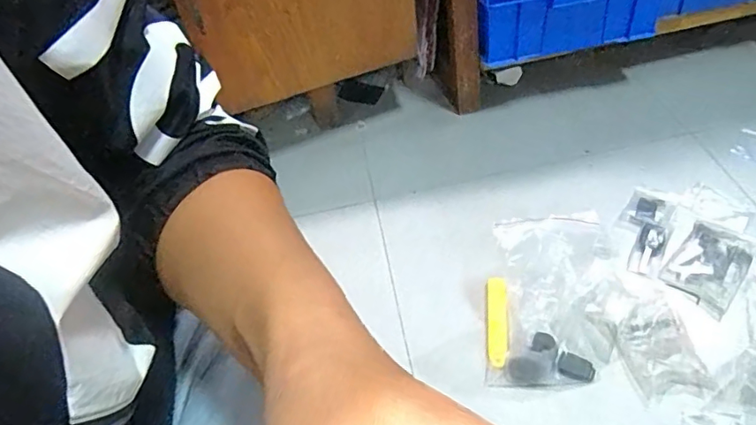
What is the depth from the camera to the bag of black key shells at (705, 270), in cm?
75.2
